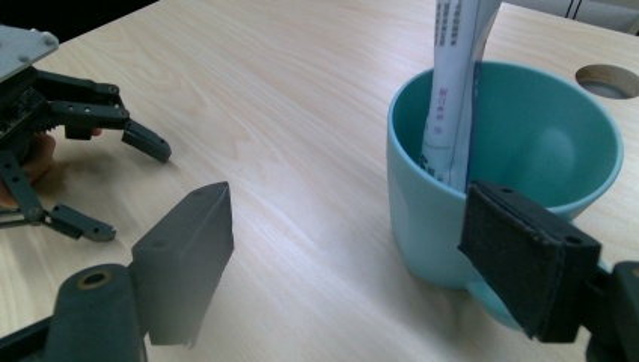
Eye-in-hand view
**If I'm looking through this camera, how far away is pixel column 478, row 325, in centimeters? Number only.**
17.8

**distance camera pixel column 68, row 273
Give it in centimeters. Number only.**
22.5

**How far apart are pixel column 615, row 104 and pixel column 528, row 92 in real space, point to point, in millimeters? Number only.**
181

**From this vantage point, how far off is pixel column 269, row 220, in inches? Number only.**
9.2

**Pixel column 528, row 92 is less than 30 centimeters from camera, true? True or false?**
true

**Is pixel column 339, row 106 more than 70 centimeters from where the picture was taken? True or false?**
false

